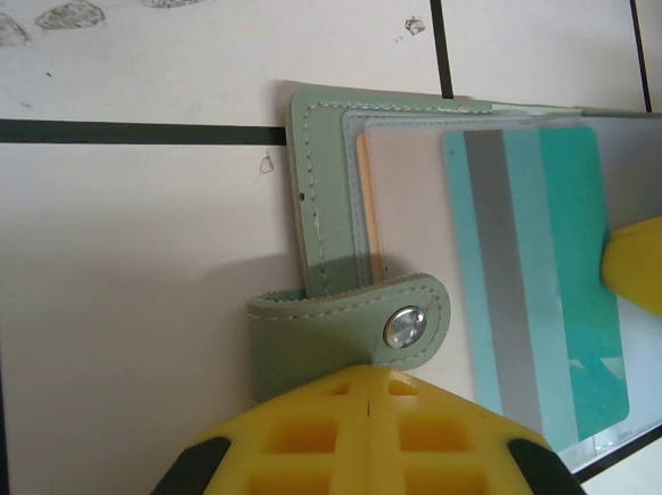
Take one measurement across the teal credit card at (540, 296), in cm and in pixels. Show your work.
Physical size ≈ 8.7 cm
Edge pixels: (518, 130), (561, 448)
Size in the image = sqrt((561 - 518)^2 + (448 - 130)^2) = 321 px
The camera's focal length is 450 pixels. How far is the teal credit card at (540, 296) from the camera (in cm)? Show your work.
Depth = focal length * physical size / size in the image = 450 * 8.7 / 321 = 12.2 cm
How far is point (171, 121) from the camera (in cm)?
8.5
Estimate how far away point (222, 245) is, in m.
0.087
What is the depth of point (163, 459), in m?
0.079
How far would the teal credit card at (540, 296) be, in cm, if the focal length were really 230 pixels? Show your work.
Depth = focal length * physical size / size in the image = 230 * 8.7 / 321 = 6.2 cm
